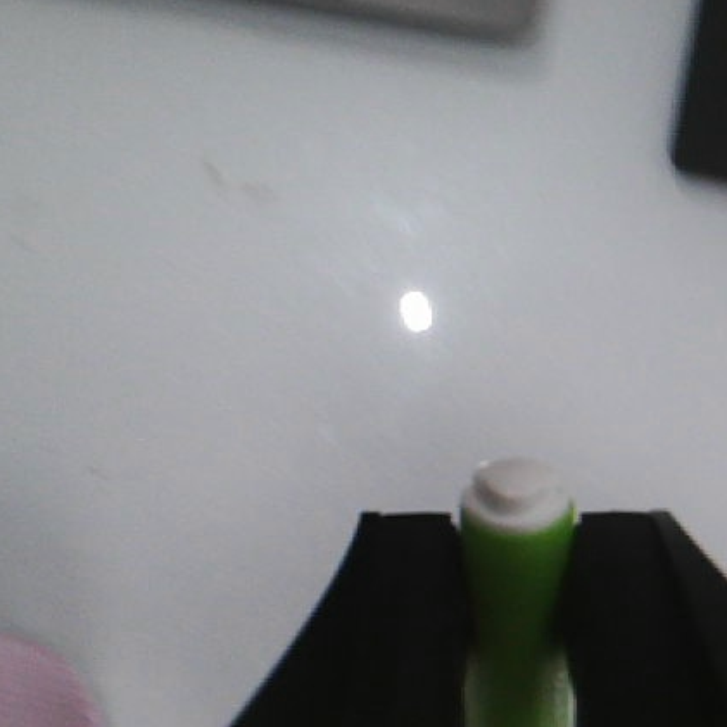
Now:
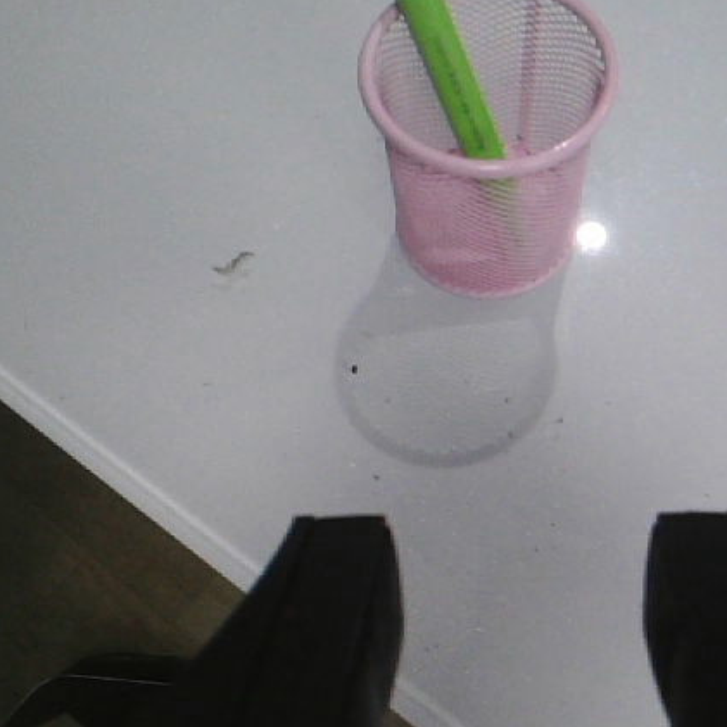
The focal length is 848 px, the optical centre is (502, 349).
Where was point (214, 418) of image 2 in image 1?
out of view
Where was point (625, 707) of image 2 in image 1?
out of view
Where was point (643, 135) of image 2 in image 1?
[144, 518]
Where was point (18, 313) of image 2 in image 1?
out of view
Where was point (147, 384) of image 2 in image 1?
out of view
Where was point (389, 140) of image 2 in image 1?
out of view
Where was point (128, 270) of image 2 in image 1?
out of view
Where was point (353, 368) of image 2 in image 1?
out of view
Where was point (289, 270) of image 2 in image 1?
out of view
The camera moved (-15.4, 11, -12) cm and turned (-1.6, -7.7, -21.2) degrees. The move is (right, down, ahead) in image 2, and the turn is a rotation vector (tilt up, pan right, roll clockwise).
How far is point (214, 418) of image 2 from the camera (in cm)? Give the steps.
Match in image 1: out of view, so can't triangulate
Estimated depth ≈ 34.5 cm
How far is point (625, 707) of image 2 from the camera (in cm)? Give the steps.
Match in image 1: out of view, so can't triangulate
Estimated depth ≈ 30.3 cm
